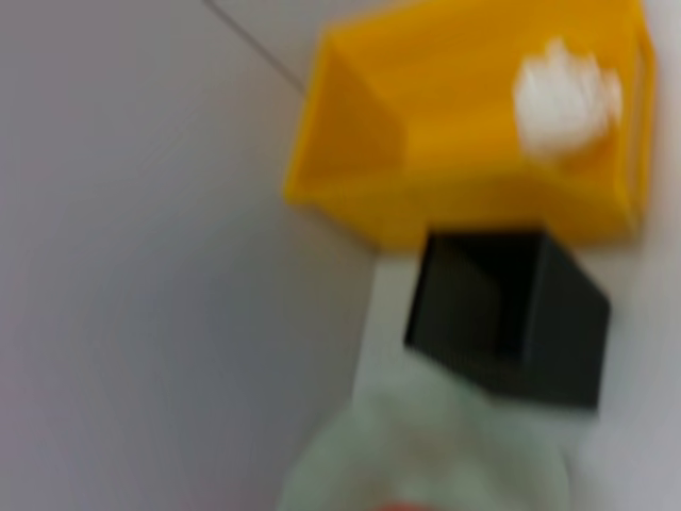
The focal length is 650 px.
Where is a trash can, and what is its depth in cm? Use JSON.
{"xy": [447, 202], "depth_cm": 41.1}
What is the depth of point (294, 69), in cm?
48.1
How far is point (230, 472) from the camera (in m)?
0.415
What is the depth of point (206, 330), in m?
0.405
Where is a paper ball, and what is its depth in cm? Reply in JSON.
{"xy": [565, 94], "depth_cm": 43.0}
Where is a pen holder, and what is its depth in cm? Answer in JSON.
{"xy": [508, 314], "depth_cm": 44.5}
